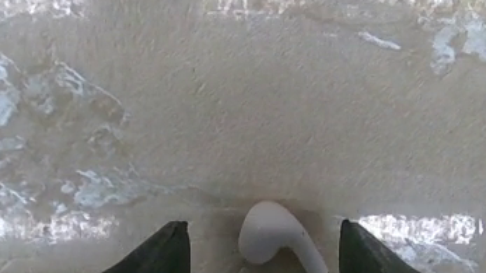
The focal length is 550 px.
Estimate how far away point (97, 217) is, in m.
0.17
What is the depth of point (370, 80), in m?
0.16
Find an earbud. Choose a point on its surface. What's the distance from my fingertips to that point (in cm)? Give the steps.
Where the fingertips would meet: at (263, 234), depth ≈ 14.9 cm
Earbud: at (272, 228), depth ≈ 16.3 cm
Forward = object depth - fingertip depth = 16.3 - 14.9 = 1.4 cm
Right of the fingertips ≈ 0.2 cm
Down from the fingertips ≈ 0.0 cm
Total distance = √(forward² + right² + down²) = √(1.4² + 0.2² + 0.0²) = 1.4 cm
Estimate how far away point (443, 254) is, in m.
0.17
